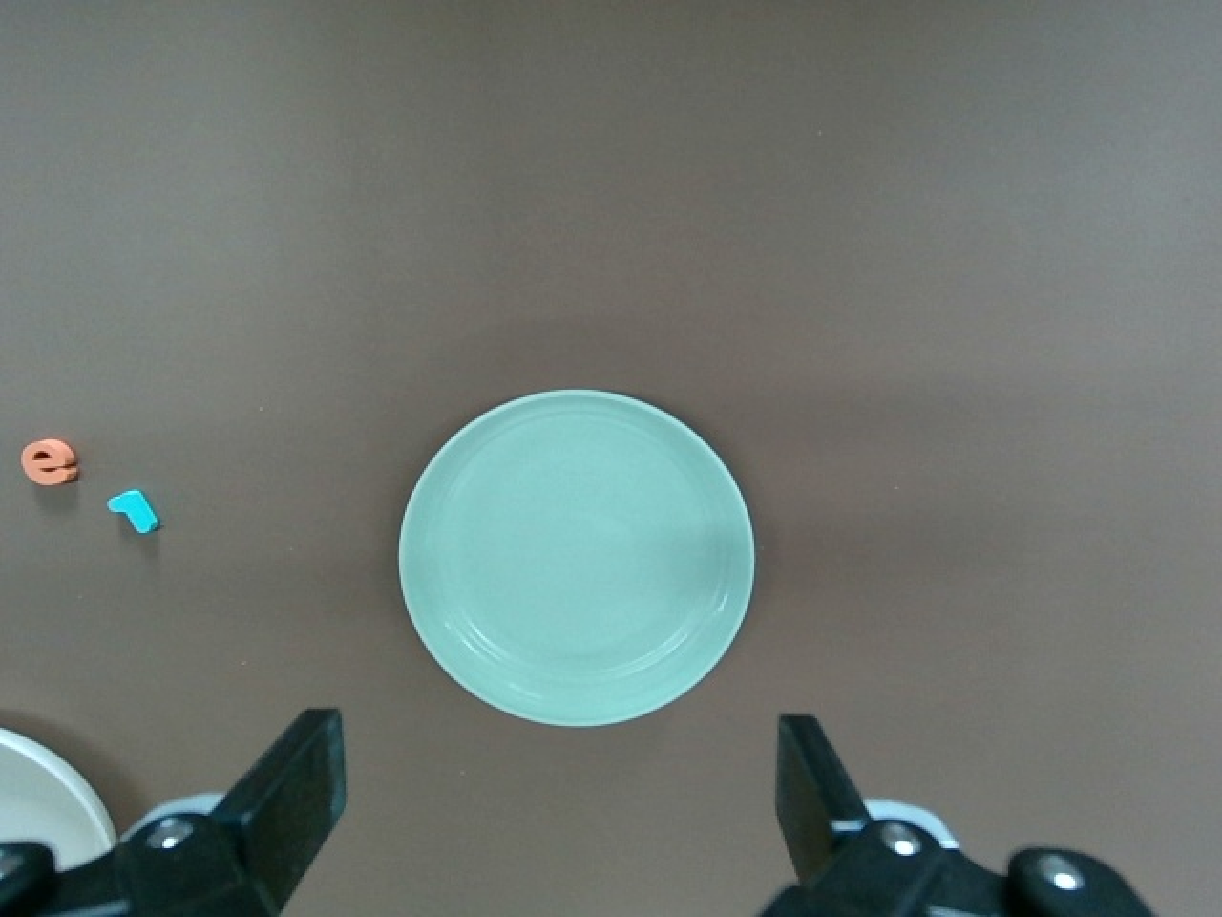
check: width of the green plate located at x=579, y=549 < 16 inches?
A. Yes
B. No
A. Yes
